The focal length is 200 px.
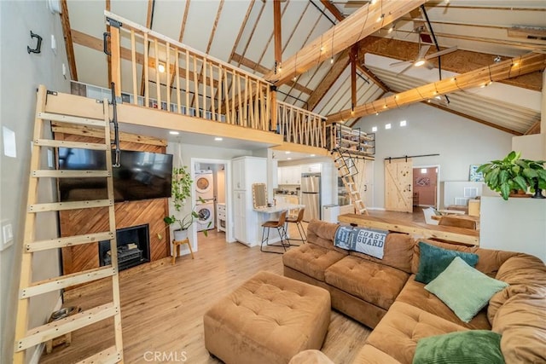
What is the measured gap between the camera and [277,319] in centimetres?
159

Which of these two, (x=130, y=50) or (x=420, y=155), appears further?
(x=420, y=155)

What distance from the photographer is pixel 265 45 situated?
5.14 metres

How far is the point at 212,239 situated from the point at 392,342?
15.2ft

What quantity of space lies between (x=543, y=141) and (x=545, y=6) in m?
2.00

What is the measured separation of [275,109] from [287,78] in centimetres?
63

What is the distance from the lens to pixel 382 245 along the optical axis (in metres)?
2.44

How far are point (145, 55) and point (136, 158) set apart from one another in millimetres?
1560

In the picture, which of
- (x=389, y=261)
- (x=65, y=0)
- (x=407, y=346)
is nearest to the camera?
(x=407, y=346)

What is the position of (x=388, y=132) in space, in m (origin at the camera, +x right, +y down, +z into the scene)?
(5.26, -2.25, 9.12)

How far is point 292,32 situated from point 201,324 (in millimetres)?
6369

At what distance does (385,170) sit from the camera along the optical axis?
9.22 metres

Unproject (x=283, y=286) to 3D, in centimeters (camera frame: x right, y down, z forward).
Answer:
(11, 106, 203)

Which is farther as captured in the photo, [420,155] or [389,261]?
[420,155]

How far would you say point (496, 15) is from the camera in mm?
2859

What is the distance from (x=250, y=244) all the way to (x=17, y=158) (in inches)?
149

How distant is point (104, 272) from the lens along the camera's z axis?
1556mm

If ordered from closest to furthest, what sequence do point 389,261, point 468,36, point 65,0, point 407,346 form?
point 407,346, point 389,261, point 65,0, point 468,36

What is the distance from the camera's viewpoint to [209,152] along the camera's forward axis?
180 inches

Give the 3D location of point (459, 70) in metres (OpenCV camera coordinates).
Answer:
(4.23, -2.53, 4.54)

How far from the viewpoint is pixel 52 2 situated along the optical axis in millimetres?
2238

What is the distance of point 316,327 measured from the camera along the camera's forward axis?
1.59m

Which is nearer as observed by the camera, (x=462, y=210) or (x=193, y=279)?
(x=193, y=279)
